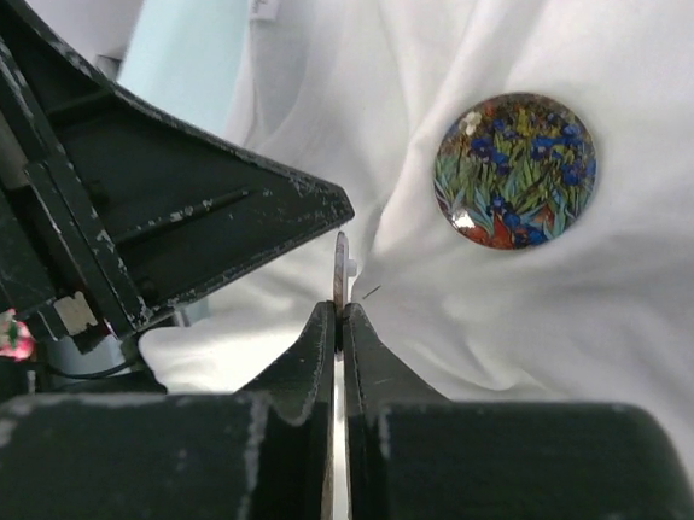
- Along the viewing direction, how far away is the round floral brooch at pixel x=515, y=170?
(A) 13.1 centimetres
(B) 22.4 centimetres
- (A)
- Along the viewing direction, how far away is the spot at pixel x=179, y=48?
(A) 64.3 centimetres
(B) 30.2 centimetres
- (B)
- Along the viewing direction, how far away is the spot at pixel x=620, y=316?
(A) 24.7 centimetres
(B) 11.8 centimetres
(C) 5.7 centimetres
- (B)
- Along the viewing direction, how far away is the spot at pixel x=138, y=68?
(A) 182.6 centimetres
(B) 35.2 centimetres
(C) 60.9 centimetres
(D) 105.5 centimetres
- (B)
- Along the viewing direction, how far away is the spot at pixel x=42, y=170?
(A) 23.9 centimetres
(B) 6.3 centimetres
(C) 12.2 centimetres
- (C)
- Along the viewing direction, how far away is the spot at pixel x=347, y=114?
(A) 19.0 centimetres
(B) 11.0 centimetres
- (A)
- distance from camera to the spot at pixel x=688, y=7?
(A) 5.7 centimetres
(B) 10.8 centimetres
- (B)
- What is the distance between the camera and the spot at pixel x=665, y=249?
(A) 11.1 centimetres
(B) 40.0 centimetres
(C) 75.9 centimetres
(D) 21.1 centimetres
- (A)
